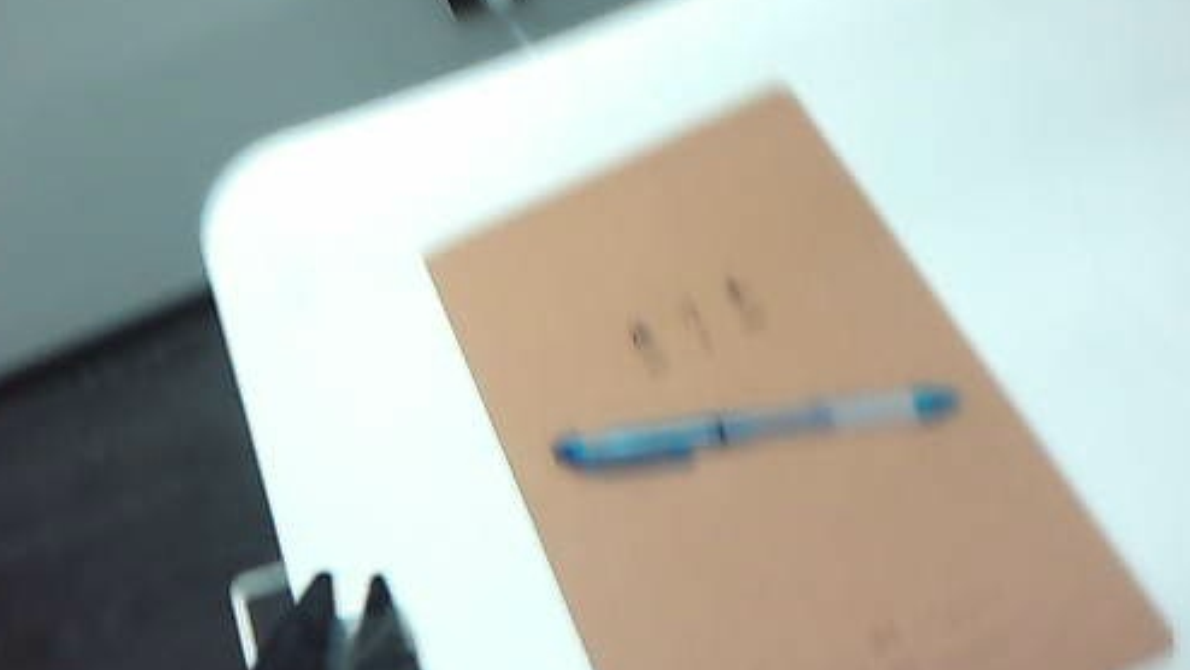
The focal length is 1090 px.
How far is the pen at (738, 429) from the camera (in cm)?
41.0
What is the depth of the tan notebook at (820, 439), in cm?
41.3
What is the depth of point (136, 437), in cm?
125.1
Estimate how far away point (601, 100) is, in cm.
51.4
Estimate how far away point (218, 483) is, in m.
1.20
